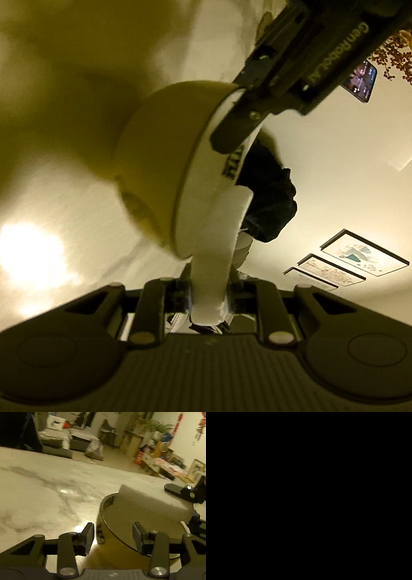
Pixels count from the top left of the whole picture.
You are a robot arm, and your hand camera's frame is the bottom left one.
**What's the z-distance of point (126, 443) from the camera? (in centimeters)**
Roughly 500.5 centimeters.

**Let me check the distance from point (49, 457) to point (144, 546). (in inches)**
Estimated: 16.1 inches.

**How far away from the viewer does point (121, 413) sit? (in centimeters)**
Estimated at 477.1 centimeters.

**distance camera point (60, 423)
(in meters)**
It's 2.943 meters away.

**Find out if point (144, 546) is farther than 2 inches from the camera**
yes

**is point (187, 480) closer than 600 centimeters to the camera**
yes

